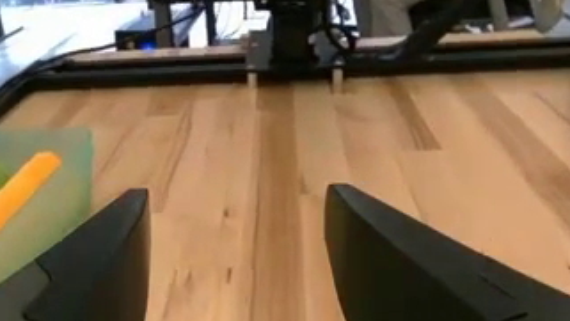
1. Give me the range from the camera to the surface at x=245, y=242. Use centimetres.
It's about 42.0 cm away.
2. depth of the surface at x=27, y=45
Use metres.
3.578 m, roughly.
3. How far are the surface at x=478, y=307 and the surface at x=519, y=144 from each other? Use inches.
Approximately 20.8 in.
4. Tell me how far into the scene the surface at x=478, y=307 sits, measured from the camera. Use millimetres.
67 mm.
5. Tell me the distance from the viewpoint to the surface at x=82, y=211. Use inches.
It's 17.3 in away.
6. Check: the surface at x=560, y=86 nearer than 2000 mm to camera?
yes
